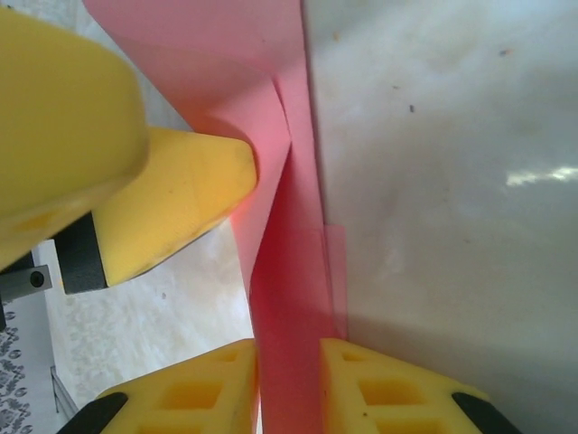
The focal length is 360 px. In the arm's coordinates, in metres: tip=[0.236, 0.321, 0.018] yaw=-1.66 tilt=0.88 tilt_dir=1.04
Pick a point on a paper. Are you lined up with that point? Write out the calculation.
Paper: at (226, 61)
Spot straight below the gripper: (309, 347)
Error right in the picture ≈ -0.027 m
Error up in the picture ≈ 0.081 m
Picture right, in the arm's axes = (cos(yaw), sin(yaw)) = (cos(-1.66), sin(-1.66)) = (-0.089, -0.996)
Picture up, in the arm's axes = (-sin(yaw), cos(yaw)) = (0.996, -0.089)
Move = error right × picture right + error up × picture up = -0.027 × (-0.089, -0.996) + 0.081 × (0.996, -0.089) = (0.083, 0.020) m
Goal = tip + move = (0.236, 0.321) + (0.083, 0.020) = (0.319, 0.341) m
Length of the move = √(0.083² + 0.020²) = 0.085 m
Lined up (within 0.02 m)? 0.085 ≥ 0.02, so no
